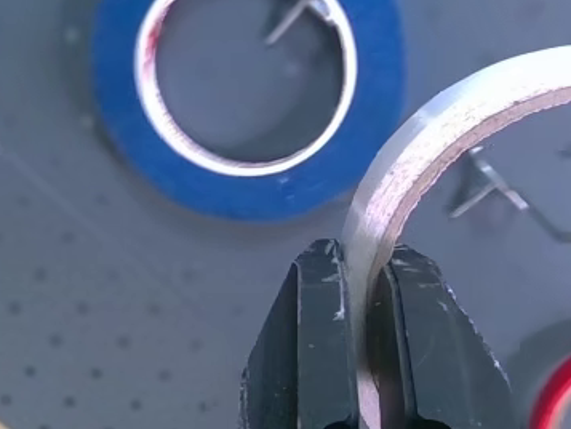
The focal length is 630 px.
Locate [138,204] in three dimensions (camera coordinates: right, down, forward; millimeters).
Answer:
(-62, -5, 273)

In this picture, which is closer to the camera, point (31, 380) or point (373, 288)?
point (373, 288)

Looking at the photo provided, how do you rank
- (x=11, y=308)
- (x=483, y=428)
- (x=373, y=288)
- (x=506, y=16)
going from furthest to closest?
(x=11, y=308) → (x=506, y=16) → (x=373, y=288) → (x=483, y=428)

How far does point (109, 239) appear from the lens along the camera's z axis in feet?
0.921

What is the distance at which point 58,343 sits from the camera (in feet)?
0.991

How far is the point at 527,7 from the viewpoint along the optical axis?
227 millimetres

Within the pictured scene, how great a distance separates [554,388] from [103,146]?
0.216 metres

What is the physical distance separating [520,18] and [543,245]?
89 mm

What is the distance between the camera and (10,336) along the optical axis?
305mm

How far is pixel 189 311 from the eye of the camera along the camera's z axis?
28.6cm

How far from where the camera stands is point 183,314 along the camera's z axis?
0.287 metres

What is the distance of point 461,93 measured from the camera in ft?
0.342

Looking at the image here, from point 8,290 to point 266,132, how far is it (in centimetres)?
14.5

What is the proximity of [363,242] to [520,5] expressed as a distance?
15.8 cm

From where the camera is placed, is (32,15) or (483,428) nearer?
(483,428)

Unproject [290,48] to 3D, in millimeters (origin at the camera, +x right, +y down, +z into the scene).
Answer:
(2, -63, 241)

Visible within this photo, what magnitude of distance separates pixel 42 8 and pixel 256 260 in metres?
0.132

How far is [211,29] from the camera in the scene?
0.243m

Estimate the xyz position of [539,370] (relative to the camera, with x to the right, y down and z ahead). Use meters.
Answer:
(0.111, 0.068, 0.270)

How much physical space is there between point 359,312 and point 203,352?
0.193 m

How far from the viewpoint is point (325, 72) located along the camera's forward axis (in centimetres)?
24.1

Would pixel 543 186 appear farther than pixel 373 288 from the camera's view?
Yes

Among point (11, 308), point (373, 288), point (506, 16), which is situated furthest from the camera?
point (11, 308)
